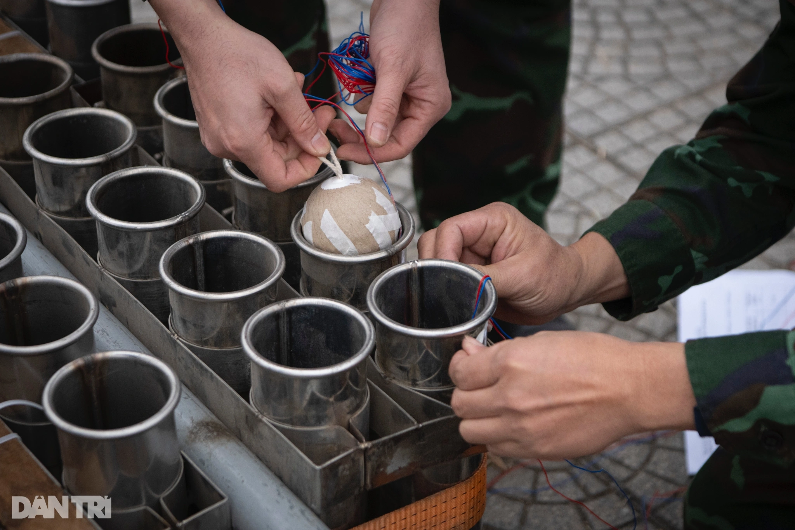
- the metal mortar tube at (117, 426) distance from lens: 797 mm.
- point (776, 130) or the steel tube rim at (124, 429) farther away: Point (776, 130).
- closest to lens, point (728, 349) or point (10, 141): Point (728, 349).
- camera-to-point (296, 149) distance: 928 mm.
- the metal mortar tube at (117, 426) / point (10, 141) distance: 318 mm.
